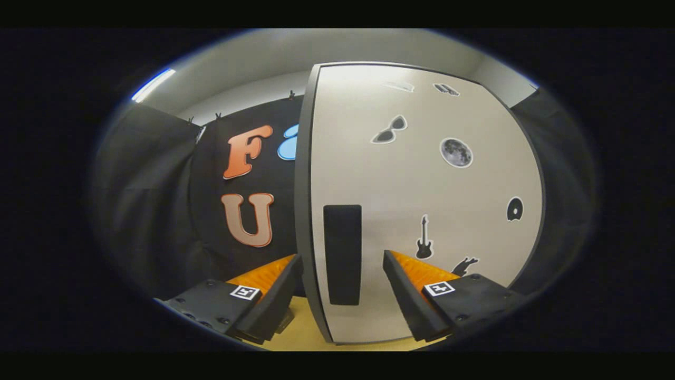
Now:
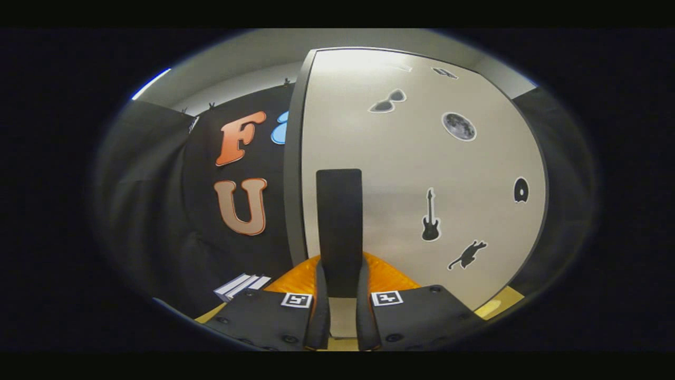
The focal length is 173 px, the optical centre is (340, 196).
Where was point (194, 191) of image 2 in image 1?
[201, 201]
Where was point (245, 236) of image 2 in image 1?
[251, 248]
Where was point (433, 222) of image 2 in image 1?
[426, 244]
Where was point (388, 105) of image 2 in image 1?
[389, 135]
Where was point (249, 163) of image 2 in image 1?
[256, 177]
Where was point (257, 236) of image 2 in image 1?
[263, 248]
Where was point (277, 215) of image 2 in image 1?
[283, 229]
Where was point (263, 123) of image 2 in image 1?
[269, 138]
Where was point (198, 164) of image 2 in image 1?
[205, 176]
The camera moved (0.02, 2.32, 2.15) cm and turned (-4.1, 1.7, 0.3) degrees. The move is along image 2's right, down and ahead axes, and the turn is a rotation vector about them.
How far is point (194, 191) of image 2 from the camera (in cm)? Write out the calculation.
Match in image 1: (201, 201)
Lens distortion: too large to triangulate
Depth ≈ 81.5 cm
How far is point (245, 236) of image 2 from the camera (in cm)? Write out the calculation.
Match in image 1: (251, 248)
Lens distortion: too large to triangulate
Depth ≈ 78.0 cm
